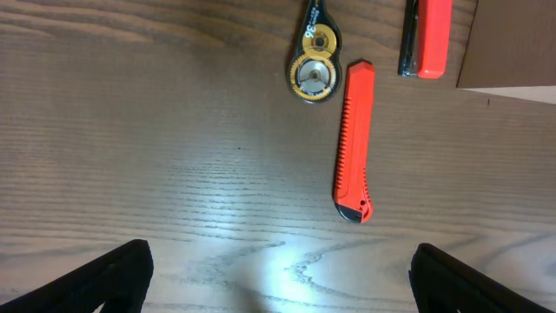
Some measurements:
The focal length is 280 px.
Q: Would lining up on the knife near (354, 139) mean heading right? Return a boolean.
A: True
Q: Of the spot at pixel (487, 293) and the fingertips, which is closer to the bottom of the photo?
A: The spot at pixel (487, 293)
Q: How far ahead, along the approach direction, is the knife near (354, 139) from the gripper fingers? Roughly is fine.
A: About 7in
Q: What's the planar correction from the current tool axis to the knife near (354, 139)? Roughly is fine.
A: 3in to the right / 1in down
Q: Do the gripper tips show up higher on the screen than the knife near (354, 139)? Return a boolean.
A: False
